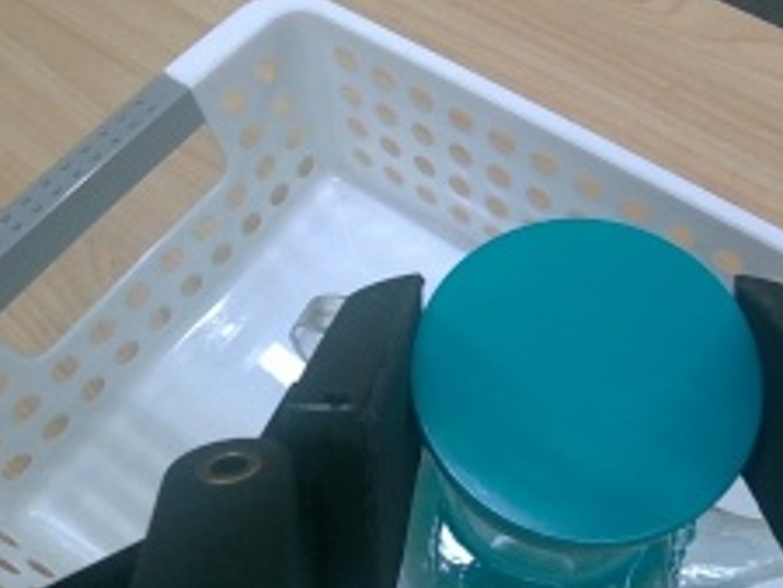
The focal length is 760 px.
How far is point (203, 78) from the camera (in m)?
0.205
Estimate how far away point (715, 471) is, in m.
0.077
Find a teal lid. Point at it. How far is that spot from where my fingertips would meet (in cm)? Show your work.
Where the fingertips would meet: pixel (569, 342), depth ~ 11.2 cm
Teal lid: pixel (586, 349), depth ~ 8.4 cm
Forward = object depth - fingertip depth = 8.4 - 11.2 = -2.8 cm
Right of the fingertips ~ 0.0 cm
Down from the fingertips ~ -0.1 cm
Total distance = sqrt(forward**2 + right**2 + down**2) = sqrt((-2.8)**2 + 0.0**2 + (-0.1)**2) = 2.8 cm
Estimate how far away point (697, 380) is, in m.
0.083
